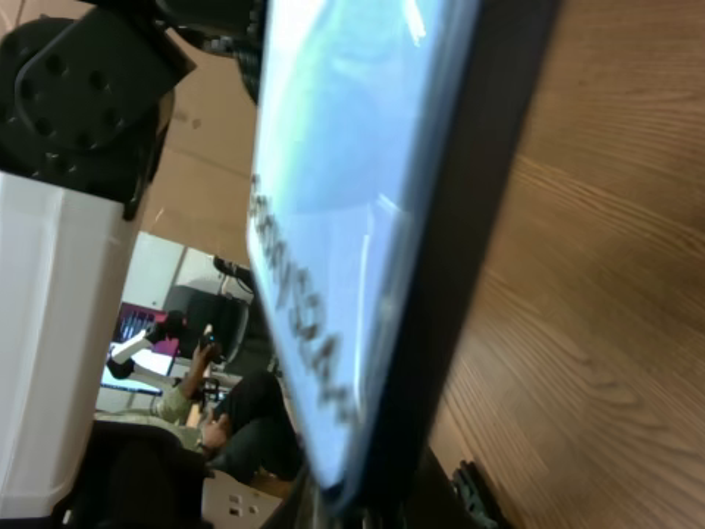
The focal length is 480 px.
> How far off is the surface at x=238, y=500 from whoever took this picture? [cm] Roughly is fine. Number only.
35
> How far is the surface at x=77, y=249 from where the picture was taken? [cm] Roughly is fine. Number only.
23
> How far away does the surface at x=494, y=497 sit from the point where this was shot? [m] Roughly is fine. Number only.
0.54
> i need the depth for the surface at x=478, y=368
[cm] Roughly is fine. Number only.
64
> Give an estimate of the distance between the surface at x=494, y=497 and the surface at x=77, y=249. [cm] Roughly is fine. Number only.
51
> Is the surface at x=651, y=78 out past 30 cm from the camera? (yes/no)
Yes.
